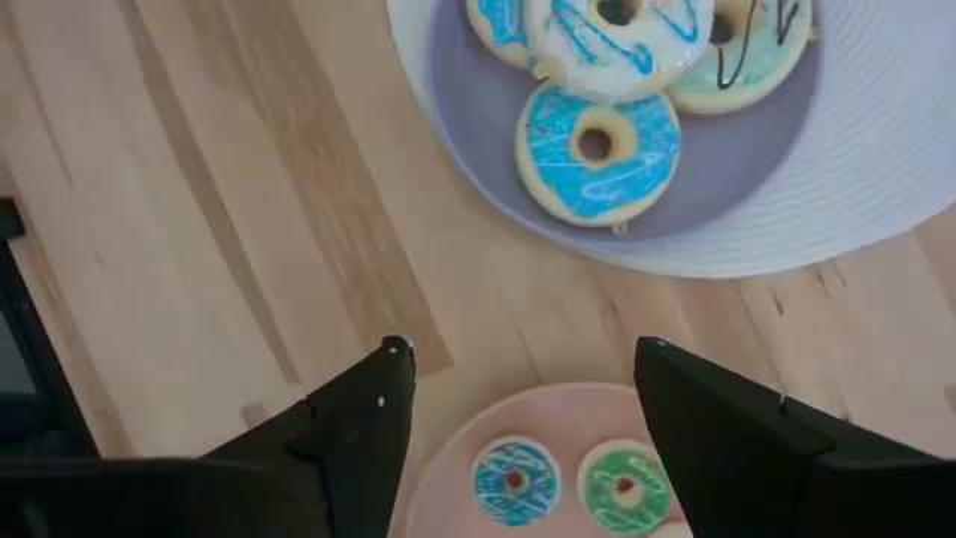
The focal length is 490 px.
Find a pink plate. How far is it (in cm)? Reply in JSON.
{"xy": [575, 416], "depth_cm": 27.0}
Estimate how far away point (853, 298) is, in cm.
26.6
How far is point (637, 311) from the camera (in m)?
0.275
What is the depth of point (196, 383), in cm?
29.7
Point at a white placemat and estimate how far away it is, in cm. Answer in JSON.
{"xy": [861, 184], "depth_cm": 26.2}
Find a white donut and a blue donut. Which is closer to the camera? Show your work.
White donut: pixel (616, 60), depth ≈ 20.7 cm
Blue donut: pixel (513, 455), depth ≈ 26.1 cm
Depths: 20.7 < 26.1
Closer: white donut
